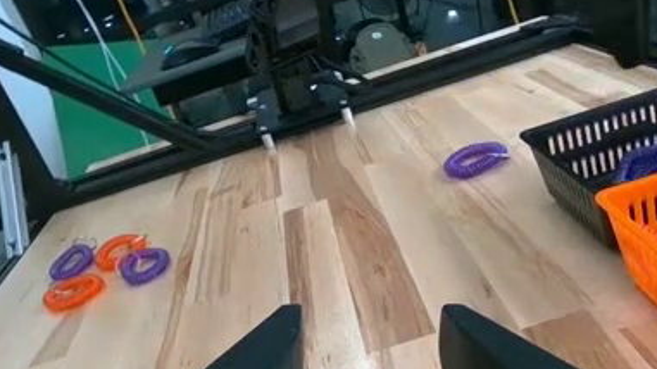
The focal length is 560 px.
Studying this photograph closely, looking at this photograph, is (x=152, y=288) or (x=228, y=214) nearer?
(x=152, y=288)

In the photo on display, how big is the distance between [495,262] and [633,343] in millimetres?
106

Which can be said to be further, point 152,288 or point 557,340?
point 152,288

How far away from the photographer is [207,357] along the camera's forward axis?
1.213ft

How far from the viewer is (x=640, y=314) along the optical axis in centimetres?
29.2

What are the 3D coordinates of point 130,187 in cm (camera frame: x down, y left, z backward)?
(0.4, 26.2, -74.2)

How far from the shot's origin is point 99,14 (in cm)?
363.2

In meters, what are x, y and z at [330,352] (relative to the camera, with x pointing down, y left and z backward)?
(0.103, -0.001, -0.337)

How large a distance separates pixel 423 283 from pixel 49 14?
3840 mm

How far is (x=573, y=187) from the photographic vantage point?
0.35 metres

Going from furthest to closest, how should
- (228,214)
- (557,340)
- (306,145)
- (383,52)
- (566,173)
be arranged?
(383,52) > (306,145) > (228,214) > (566,173) > (557,340)

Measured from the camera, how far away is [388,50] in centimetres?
313.2

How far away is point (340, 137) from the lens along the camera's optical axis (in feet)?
2.22

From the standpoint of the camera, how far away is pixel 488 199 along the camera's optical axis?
445mm

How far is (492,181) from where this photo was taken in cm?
47.0

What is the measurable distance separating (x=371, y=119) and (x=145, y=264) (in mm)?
329

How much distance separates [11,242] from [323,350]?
1.595ft

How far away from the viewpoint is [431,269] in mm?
384

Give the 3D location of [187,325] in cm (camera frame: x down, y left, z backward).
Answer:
(10.5, 10.6, -41.2)

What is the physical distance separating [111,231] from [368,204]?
0.31 m

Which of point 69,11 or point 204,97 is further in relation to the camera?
point 69,11

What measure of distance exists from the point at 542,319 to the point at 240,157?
1.581ft

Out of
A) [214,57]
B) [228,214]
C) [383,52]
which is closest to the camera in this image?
[228,214]
